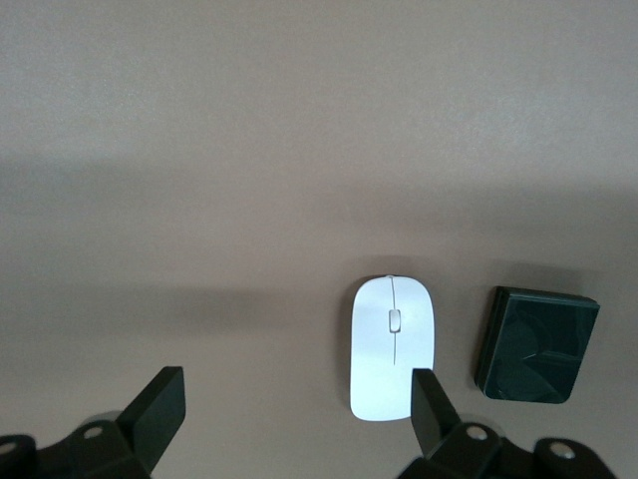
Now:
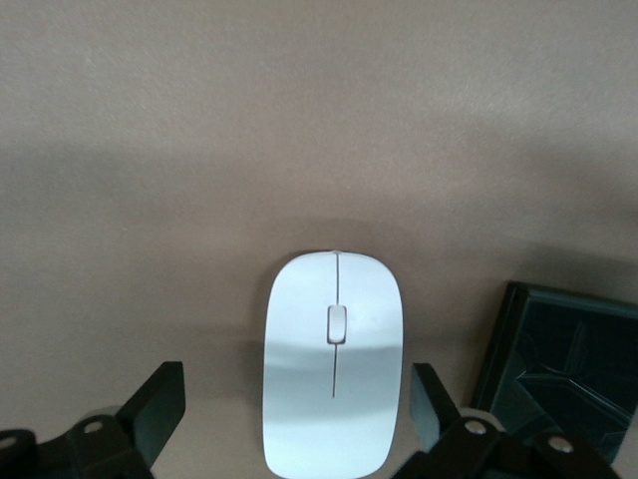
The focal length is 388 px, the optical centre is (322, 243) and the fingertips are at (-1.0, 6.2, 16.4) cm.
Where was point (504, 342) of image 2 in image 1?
[496, 327]
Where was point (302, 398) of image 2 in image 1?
[375, 366]
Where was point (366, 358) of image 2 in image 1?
[412, 340]
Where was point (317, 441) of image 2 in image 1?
[384, 393]
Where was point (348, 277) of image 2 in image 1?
[399, 292]
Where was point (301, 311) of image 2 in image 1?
[373, 314]
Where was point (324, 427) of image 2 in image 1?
[389, 384]
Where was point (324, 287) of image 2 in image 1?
[386, 299]
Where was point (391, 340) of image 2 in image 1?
[427, 328]
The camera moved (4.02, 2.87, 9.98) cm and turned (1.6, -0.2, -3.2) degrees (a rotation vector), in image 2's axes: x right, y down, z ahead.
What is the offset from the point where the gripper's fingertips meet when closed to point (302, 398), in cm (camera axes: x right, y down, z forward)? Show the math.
In image 1: (375, 366)
Lens distortion: small
Without the rotation = (375, 366) rotated by (-1.6, 0.2, 3.2) degrees = (370, 381)
Shift in x = 370 - 302 = 68 px
Pixels from centre = 370 - 322 = 48 px
Depth = (focal length * move right - pixels from centre * move ahead) / shift = (388 * 4.02 - 48 * 9.98) / 68 = (1559.76 - 479.04) / 68 = 1080.72 / 68 = 15.9 cm
Right of the camera = (x - centre x) * depth / focal length = (302 - 322) * 15.9 / 388 = -0.8 cm
Down from the camera = (y - centre y) * depth / focal length = (398 - 243) * 15.9 / 388 = 6.4 cm
Offset = (right, down, depth) - fingertips = (-0.8, 6.4, 15.9) - (-1.0, 6.2, 16.4) = (0.2, 0.2, -0.5) cm
Between the fingers? yes
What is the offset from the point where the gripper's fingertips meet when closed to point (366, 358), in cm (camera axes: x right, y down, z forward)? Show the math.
In image 1: (412, 340)
Lens distortion: small
Without the rotation = (412, 340) rotated by (-1.6, 0.2, 3.2) degrees = (408, 357)
Shift in x = 408 - 366 = 42 px
Pixels from centre = 408 - 322 = 86 px
Depth = (focal length * move right - pixels from centre * move ahead) / shift = (388 * 4.02 - 86 * 9.98) / 42 = (1559.76 - 858.28) / 42 = 701.48 / 42 = 16.7 cm
Right of the camera = (x - centre x) * depth / focal length = (366 - 322) * 16.7 / 388 = 1.9 cm
Down from the camera = (y - centre y) * depth / focal length = (358 - 243) * 16.7 / 388 = 4.9 cm
Offset = (right, down, depth) - fingertips = (1.9, 4.9, 16.7) - (-1.0, 6.2, 16.4) = (2.9, -1.3, 0.3) cm
Between the fingers? maybe
